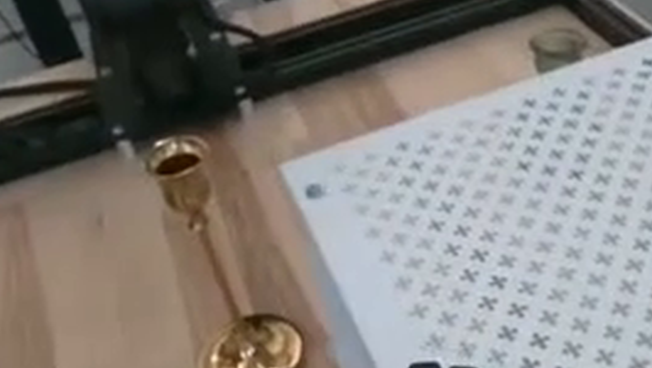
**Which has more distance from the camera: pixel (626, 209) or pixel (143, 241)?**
pixel (143, 241)

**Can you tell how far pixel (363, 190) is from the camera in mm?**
351

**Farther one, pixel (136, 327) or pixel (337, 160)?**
pixel (136, 327)

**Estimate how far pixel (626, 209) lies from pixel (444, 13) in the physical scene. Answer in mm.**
473

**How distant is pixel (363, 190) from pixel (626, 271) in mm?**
117

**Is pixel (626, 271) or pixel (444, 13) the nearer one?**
pixel (626, 271)

